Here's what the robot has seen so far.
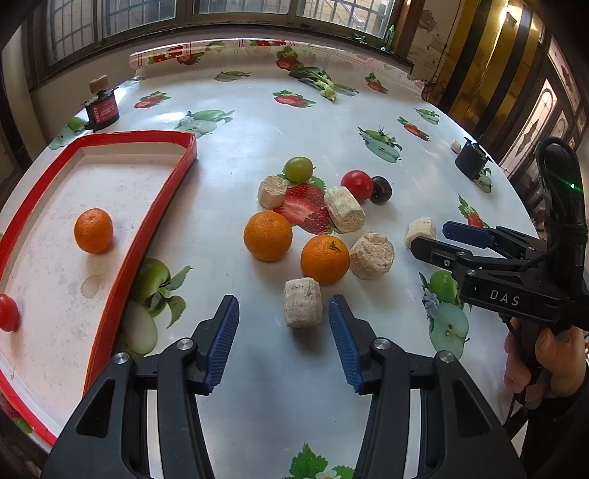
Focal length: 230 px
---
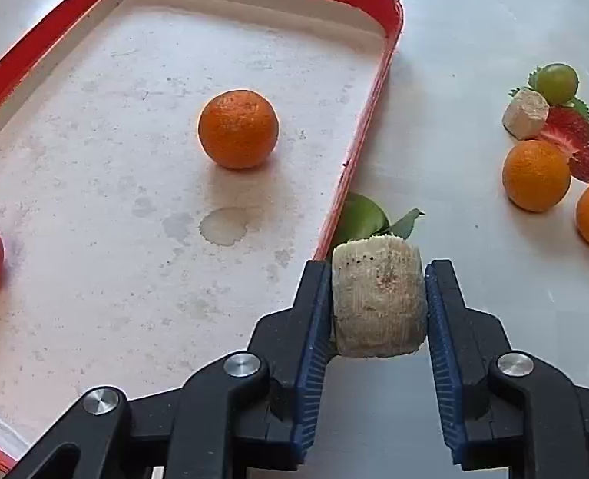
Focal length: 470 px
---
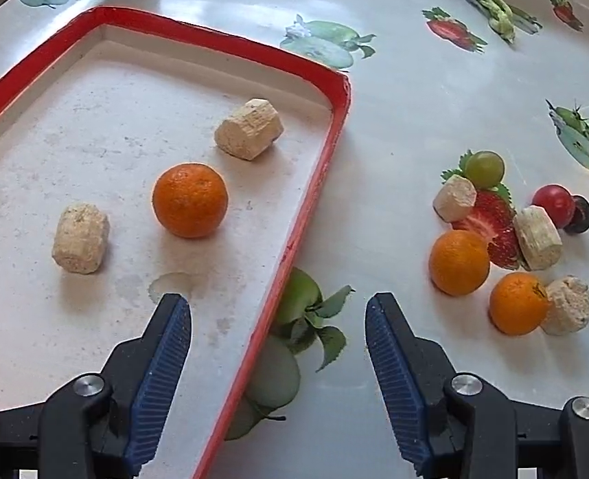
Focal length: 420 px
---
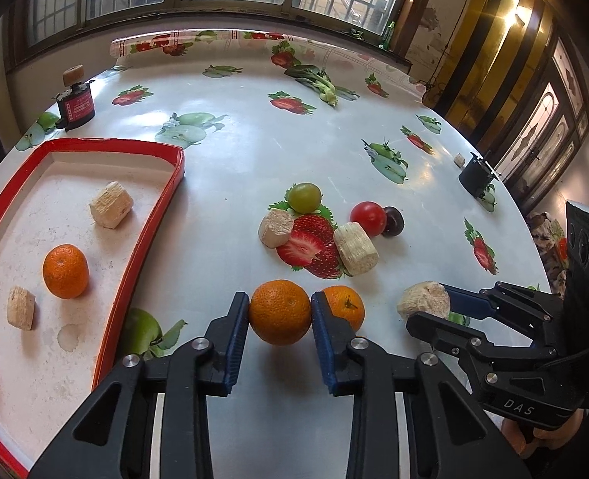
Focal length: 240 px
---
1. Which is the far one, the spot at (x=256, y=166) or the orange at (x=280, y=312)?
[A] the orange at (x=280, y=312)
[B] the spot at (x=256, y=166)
B
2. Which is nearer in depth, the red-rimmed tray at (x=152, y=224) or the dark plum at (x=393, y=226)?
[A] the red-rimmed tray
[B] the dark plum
A
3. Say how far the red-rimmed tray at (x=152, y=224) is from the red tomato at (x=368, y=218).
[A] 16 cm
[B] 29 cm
A
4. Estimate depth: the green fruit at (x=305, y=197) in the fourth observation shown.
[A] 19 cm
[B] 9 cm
A
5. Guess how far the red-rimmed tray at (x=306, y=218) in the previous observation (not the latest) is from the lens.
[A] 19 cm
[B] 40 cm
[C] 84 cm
A
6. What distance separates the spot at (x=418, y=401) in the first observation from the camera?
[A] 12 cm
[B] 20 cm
A
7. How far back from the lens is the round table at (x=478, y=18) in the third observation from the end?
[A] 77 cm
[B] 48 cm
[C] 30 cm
C
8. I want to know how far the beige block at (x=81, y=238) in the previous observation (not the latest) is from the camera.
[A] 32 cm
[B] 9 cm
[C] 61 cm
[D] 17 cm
D
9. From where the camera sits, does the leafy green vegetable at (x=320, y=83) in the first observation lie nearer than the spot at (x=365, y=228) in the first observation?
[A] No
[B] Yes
A
